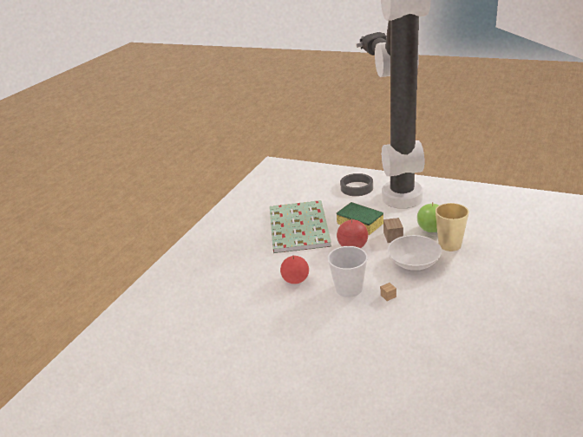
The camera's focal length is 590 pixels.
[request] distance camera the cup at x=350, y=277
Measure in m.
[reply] ~1.24 m.
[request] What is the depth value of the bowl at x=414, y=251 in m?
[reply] ~1.39 m.
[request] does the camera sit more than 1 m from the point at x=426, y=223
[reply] Yes.
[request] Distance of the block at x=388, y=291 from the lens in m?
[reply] ~1.24 m.
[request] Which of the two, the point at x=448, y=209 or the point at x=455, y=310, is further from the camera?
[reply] The point at x=448, y=209.
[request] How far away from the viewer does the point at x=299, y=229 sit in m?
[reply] ~1.50 m.
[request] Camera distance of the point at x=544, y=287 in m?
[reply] ~1.24 m.
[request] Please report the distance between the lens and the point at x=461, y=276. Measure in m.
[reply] ~1.30 m.
